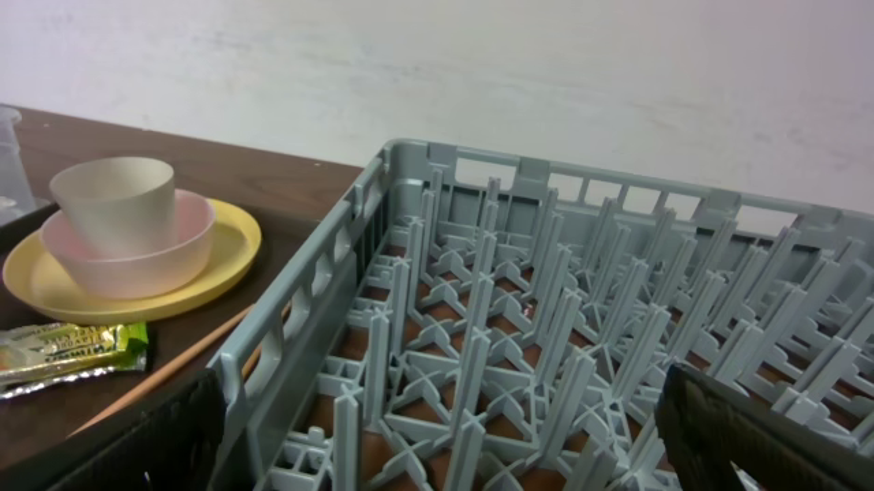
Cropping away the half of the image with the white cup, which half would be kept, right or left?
Right
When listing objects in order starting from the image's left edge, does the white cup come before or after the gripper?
Before
